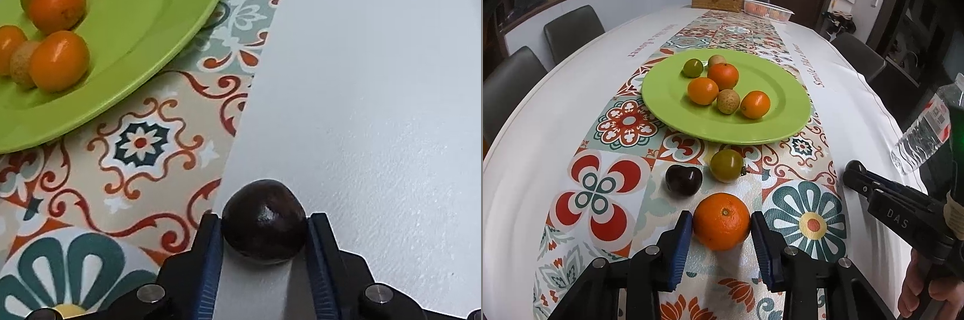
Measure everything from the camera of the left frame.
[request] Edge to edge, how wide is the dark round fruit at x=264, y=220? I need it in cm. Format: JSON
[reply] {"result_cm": 2.7}
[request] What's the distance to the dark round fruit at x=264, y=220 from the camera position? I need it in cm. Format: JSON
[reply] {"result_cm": 11.0}
